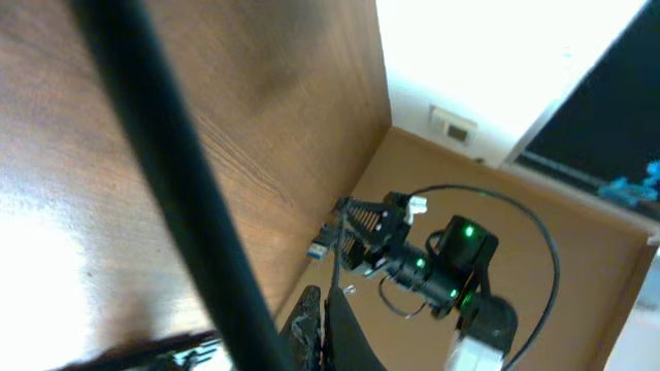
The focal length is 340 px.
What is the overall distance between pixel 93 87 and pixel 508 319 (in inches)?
20.19

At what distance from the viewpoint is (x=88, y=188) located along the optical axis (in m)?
0.324

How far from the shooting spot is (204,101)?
0.400 metres

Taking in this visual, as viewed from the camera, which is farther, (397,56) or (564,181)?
(564,181)

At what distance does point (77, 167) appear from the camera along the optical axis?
30.7 centimetres

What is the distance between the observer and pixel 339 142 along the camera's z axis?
2.688 feet

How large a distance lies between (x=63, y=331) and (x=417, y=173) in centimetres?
94.8

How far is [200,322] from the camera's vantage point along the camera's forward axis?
64.3 cm

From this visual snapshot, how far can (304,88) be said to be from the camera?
1.885 ft

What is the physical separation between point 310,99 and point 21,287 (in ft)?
1.527

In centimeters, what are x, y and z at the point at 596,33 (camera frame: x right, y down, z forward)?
(38.4, -22.0, 47.9)

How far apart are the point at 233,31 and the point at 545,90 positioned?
580 mm

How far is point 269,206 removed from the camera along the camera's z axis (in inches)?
26.07

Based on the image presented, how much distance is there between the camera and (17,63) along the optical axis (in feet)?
0.778

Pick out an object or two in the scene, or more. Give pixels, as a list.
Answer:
- plug (320, 249)

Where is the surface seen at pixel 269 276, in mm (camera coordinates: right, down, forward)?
(-153, 227, 836)

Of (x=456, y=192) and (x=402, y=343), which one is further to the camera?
(x=456, y=192)

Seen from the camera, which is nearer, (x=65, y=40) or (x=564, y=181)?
(x=65, y=40)
